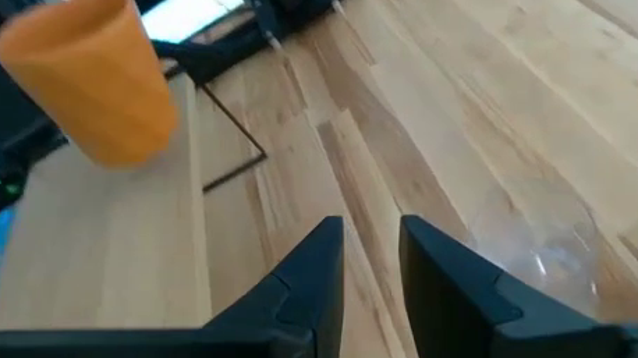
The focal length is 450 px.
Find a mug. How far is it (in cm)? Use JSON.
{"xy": [89, 71], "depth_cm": 26.8}
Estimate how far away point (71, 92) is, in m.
0.272
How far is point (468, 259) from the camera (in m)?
0.081
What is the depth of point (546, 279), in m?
0.326
